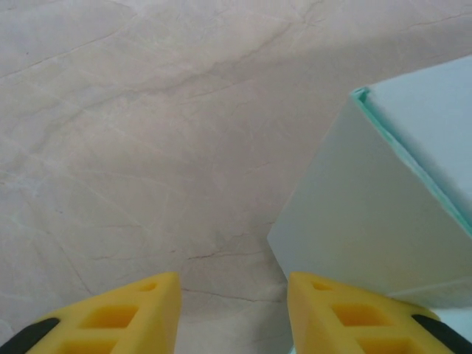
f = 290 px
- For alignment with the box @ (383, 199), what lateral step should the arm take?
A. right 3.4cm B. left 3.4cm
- A
